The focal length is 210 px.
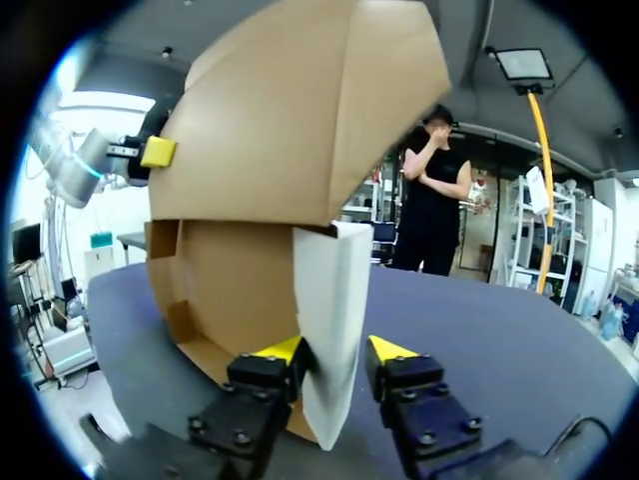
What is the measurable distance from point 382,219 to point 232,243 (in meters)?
2.97

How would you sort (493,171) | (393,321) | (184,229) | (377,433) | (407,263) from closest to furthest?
1. (377,433)
2. (184,229)
3. (393,321)
4. (407,263)
5. (493,171)

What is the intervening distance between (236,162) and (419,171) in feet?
4.00

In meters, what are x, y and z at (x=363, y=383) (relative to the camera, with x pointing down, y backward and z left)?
(0.117, -0.168, -0.028)

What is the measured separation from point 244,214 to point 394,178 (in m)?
3.07

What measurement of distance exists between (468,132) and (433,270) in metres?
2.89

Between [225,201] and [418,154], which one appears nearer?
[225,201]

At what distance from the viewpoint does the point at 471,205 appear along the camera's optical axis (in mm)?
2725

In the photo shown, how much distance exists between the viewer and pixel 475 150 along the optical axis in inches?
98.64

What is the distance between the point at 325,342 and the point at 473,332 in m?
0.28

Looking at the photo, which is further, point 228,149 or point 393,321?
point 393,321

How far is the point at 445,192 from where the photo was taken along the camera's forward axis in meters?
1.03

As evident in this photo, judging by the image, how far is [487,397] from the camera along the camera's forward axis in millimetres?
125

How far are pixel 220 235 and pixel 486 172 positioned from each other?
12.219 ft

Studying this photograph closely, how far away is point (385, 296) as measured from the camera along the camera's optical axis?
15.99 inches

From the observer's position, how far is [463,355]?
0.656ft

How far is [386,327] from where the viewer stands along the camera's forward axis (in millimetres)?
280

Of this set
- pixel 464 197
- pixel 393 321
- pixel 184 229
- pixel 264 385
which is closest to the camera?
pixel 264 385

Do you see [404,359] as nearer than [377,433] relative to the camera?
Yes

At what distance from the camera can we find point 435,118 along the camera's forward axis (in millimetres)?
974

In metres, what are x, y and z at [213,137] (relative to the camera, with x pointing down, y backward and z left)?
(-0.064, -0.085, 0.064)

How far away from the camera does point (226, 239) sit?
15.0cm

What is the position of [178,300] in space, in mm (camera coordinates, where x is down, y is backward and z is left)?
(47, -179, 170)
